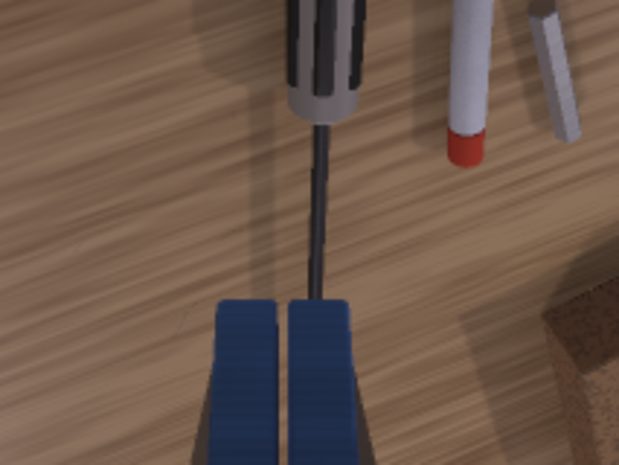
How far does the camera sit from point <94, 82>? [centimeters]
Around 20.1 cm.
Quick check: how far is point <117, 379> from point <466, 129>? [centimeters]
Around 10.7 cm.
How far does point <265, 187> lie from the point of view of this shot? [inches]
Around 9.3 in.
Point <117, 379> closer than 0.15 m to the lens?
No.
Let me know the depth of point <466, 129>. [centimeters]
Around 23.5 cm.
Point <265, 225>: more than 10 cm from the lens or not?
Yes.
